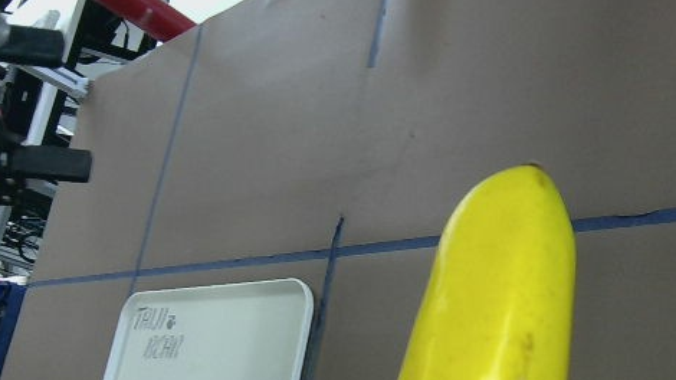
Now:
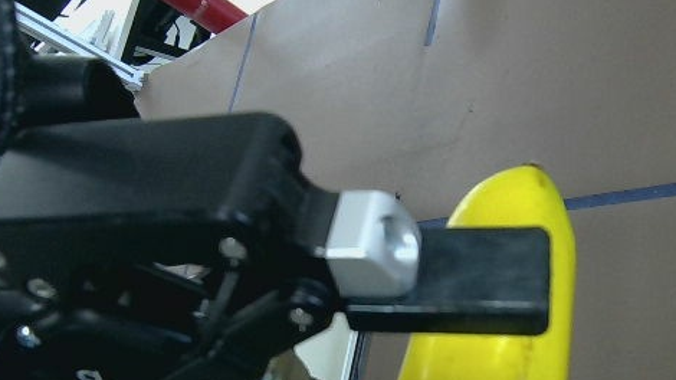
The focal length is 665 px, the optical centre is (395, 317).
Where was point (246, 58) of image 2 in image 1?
[192, 70]
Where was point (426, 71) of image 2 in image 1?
[369, 93]
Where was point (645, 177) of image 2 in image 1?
[575, 210]
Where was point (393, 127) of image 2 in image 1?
[337, 148]
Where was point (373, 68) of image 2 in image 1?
[317, 87]
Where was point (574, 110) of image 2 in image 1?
[510, 140]
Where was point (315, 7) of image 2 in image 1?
[261, 22]
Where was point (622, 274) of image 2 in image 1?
hidden
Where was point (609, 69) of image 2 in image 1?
[542, 101]
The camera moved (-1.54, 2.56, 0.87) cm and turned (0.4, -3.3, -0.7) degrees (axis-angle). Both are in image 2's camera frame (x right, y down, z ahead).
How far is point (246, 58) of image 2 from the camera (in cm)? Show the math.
Match in image 1: (192, 70)
Lens distortion: small
Corrected for the turn = (192, 70) rotated by (-0.4, 3.3, 0.7) degrees = (237, 77)
Shift in y = 77 - 58 = 19 px
Pixels from centre = 77 - 317 = -240 px
Depth = (focal length · move down - pixels from centre · move ahead) / shift = (665 · 2.56 - (-240) · 0.87) / 19 = (1702.4 - (-208.8)) / 19 = 1911.2 / 19 = 100.6 cm
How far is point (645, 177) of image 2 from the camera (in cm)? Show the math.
Match in image 1: (575, 210)
Lens distortion: small
Corrected for the turn = (575, 210) rotated by (-0.4, 3.3, 0.7) degrees = (618, 215)
Shift in y = 215 - 177 = 38 px
Pixels from centre = 215 - 317 = -102 px
Depth = (focal length · move down - pixels from centre · move ahead) / shift = (665 · 2.56 - (-102) · 0.87) / 38 = (1702.4 - (-88.74)) / 38 = 1791.14 / 38 = 47.1 cm
